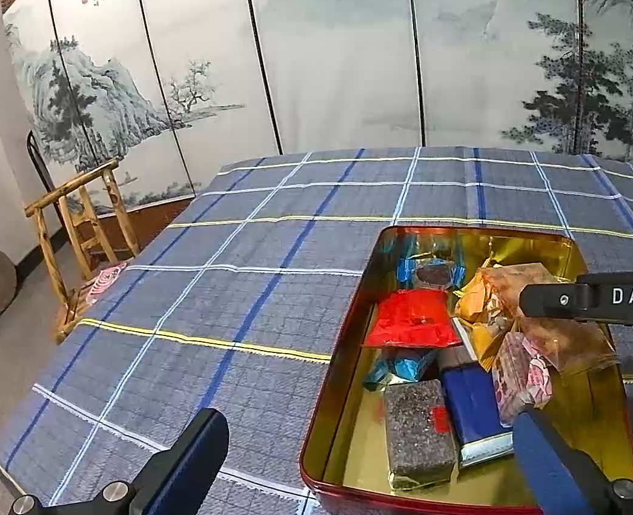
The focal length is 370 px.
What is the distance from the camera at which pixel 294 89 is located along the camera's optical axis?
1162 mm

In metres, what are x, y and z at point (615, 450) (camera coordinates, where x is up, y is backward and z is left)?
(-0.103, -0.135, -0.163)

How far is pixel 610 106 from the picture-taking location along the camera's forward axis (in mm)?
822

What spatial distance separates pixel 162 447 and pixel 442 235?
29.3 centimetres

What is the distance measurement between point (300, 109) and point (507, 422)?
1.191 meters

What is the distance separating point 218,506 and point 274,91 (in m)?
1.229

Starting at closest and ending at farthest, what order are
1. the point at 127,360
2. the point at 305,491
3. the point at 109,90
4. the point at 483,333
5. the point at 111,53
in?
the point at 305,491, the point at 483,333, the point at 127,360, the point at 111,53, the point at 109,90

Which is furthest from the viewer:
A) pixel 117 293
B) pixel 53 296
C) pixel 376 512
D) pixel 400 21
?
pixel 53 296

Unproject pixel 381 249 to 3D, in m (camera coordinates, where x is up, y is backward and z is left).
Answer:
(0.007, -0.316, -0.055)

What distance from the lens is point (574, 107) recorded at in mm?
873

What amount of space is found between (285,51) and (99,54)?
0.892m

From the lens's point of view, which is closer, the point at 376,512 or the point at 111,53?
the point at 376,512

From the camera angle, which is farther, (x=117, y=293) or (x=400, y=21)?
(x=400, y=21)

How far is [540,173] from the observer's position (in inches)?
19.59

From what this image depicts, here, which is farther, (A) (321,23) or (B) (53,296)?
(B) (53,296)

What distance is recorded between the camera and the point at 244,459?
221 mm

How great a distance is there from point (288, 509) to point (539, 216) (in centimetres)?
41.3

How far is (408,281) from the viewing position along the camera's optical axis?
0.310 metres

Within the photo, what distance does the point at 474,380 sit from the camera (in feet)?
0.708

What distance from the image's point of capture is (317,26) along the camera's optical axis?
1013mm

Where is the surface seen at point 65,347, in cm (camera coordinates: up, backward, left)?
(-9.5, -37.4, 31.4)

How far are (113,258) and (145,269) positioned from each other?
90.4 cm

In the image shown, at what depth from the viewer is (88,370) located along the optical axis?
1.080ft
